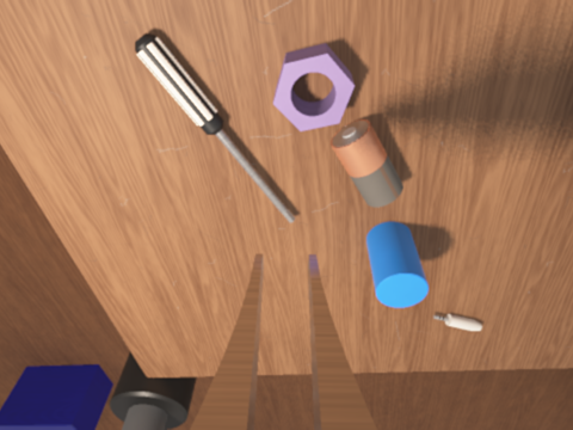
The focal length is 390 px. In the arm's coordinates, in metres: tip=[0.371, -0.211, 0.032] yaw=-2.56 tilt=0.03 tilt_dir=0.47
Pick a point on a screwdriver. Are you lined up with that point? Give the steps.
Screwdriver: pixel (196, 105)
Going straight down, the gripper lands at: (293, 124)
Error right in the picture ≈ -0.055 m
Error up in the picture ≈ 0.017 m
Picture right, in the arm's axes = (cos(yaw), sin(yaw)) = (cos(-2.56), sin(-2.56)) = (-0.836, -0.549)
Picture up, in the arm's axes = (-sin(yaw), cos(yaw)) = (0.549, -0.836)
Move = error right * picture right + error up * picture up = -0.055 * (-0.836, -0.549) + 0.017 * (0.549, -0.836) = (0.055, 0.016) m
Goal = tip + move = (0.371, -0.211) + (0.055, 0.016) = (0.426, -0.195) m
Distance to move = sqrt(0.055^2 + 0.016^2) = 0.057 m
Lined up (within 0.02 m)? 0.057 >= 0.02, so no
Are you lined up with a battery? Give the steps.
Battery: pixel (367, 163)
Going straight down, the gripper lands at: (293, 124)
Error right in the picture ≈ 0.044 m
Error up in the picture ≈ -0.011 m
Picture right, in the arm's axes = (cos(yaw), sin(yaw)) = (cos(-2.56), sin(-2.56)) = (-0.836, -0.549)
Picture up, in the arm's axes = (-sin(yaw), cos(yaw)) = (0.549, -0.836)
Move = error right * picture right + error up * picture up = 0.044 * (-0.836, -0.549) + (-0.011) * (0.549, -0.836) = (-0.043, -0.015) m
Goal = tip + move = (0.371, -0.211) + (-0.043, -0.015) = (0.328, -0.226) m
Distance to move = sqrt((-0.043)^2 + (-0.015)^2) = 0.046 m
Lined up (within 0.02 m)? 0.046 >= 0.02, so no
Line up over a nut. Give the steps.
Nut: pixel (319, 109)
Going straight down, the gripper lands at: (293, 124)
Error right in the picture ≈ 0.015 m
Error up in the picture ≈ 0.015 m
Picture right, in the arm's axes = (cos(yaw), sin(yaw)) = (cos(-2.56), sin(-2.56)) = (-0.836, -0.549)
Picture up, in the arm's axes = (-sin(yaw), cos(yaw)) = (0.549, -0.836)
Move = error right * picture right + error up * picture up = 0.015 * (-0.836, -0.549) + 0.015 * (0.549, -0.836) = (-0.004, -0.021) m
Goal = tip + move = (0.371, -0.211) + (-0.004, -0.021) = (0.367, -0.232) m
Distance to move = sqrt((-0.004)^2 + (-0.021)^2) = 0.021 m
Lined up to begin with (within 0.02 m)? 0.021 >= 0.02, so no
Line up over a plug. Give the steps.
Plug: pixel (460, 323)
Going straight down, the gripper lands at: (293, 124)
Error right in the picture ≈ 0.150 m
Error up in the picture ≈ -0.178 m
Picture right, in the arm's axes = (cos(yaw), sin(yaw)) = (cos(-2.56), sin(-2.56)) = (-0.836, -0.549)
Picture up, in the arm's axes = (-sin(yaw), cos(yaw)) = (0.549, -0.836)
Move = error right * picture right + error up * picture up = 0.150 * (-0.836, -0.549) + (-0.178) * (0.549, -0.836) = (-0.223, 0.066) m
Goal = tip + move = (0.371, -0.211) + (-0.223, 0.066) = (0.148, -0.145) m
Distance to move = sqrt((-0.223)^2 + 0.066^2) = 0.233 m
Lined up to begin with (within 0.02 m)? 0.233 >= 0.02, so no
